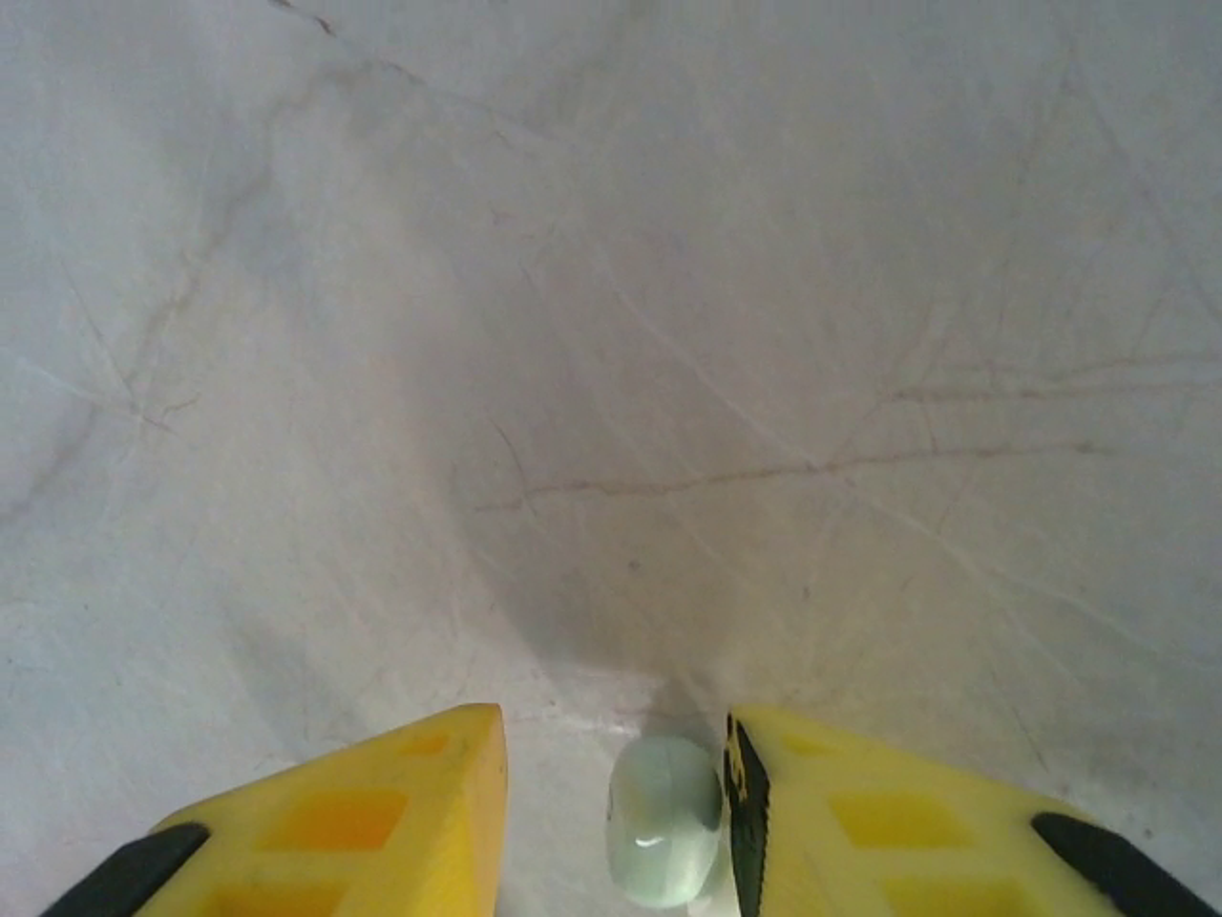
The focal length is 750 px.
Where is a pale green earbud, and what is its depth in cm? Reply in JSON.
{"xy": [667, 818], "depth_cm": 9.1}
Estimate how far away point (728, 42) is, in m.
0.077
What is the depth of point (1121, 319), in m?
0.070
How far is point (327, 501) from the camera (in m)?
0.114
